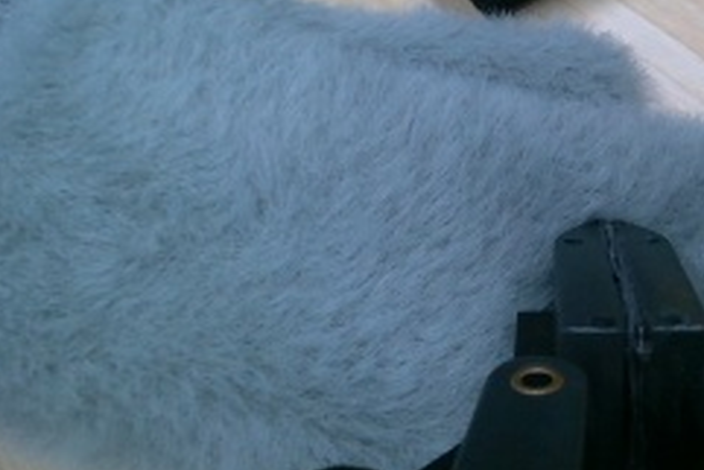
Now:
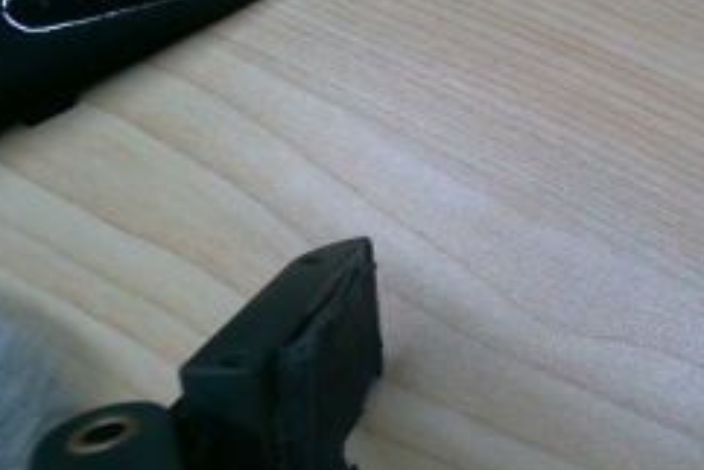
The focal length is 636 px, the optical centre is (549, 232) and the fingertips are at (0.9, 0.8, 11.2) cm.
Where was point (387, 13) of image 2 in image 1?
out of view
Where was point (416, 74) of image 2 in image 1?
out of view
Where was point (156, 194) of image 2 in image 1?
out of view
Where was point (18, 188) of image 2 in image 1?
[628, 18]
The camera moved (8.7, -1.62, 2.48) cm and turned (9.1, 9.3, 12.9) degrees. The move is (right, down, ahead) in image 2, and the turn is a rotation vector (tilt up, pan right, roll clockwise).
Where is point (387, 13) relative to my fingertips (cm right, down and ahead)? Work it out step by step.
In image 1: out of view, so can't triangulate
Depth ~ 14.4 cm
Right of the camera = (x - centre x) * depth / focal length = (387 - 549) * 14.4 / 636 = -3.7 cm
Down from the camera = (y - centre y) * depth / focal length = (13 - 232) * 14.4 / 636 = -5.0 cm
Offset = (right, down, depth) - fingertips = (-3.7, -5.0, 14.4) - (0.9, 0.8, 11.2) = (-4.6, -5.8, 3.2) cm
If I closed now, would that point be between the fingertips? no
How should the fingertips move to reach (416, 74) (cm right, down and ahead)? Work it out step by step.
In image 1: out of view, so can't triangulate
Depth ~ 13.6 cm
Right of the camera = (x - centre x) * depth / focal length = (416 - 549) * 13.6 / 636 = -2.8 cm
Down from the camera = (y - centre y) * depth / focal length = (74 - 232) * 13.6 / 636 = -3.4 cm
Offset = (right, down, depth) - fingertips = (-2.8, -3.4, 13.6) - (0.9, 0.8, 11.2) = (-3.7, -4.2, 2.4) cm
If I closed now, would that point be between the fingertips? no
